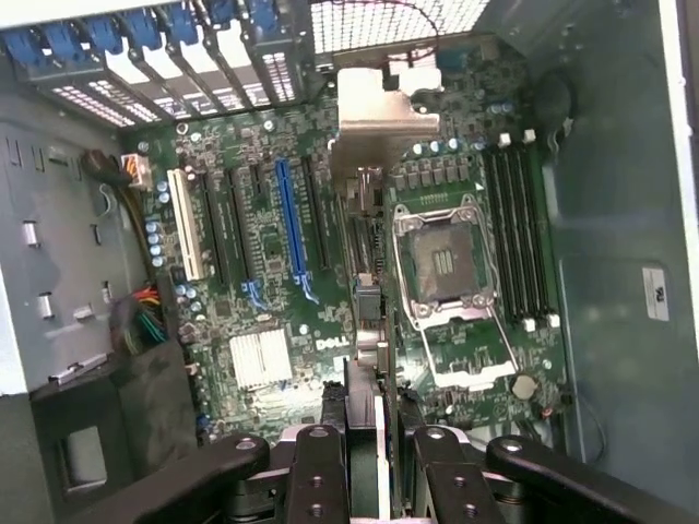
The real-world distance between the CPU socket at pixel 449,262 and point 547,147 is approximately 0.118 m.
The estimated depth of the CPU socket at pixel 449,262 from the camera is 0.349 m.
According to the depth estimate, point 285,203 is 0.334 m from the camera.
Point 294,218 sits 0.337 m from the camera.
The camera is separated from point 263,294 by 0.347 m.
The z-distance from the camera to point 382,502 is 0.118 m.
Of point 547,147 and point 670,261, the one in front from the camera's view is point 670,261.
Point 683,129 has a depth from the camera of 0.201 m.
